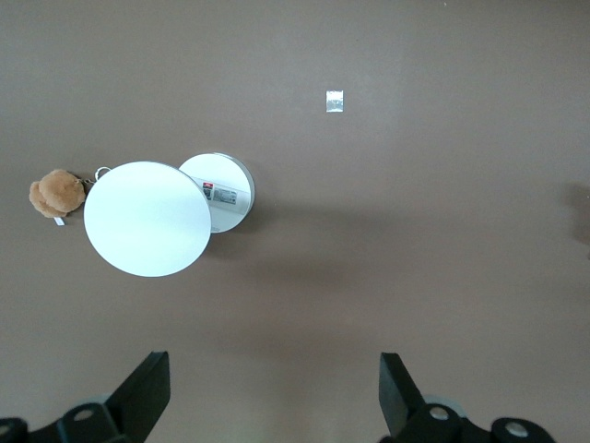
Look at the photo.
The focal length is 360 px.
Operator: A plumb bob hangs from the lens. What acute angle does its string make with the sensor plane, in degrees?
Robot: about 77°
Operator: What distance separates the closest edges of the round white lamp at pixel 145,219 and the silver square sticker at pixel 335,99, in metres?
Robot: about 0.14 m
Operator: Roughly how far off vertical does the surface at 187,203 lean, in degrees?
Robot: about 78°
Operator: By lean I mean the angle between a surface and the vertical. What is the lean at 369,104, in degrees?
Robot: about 90°
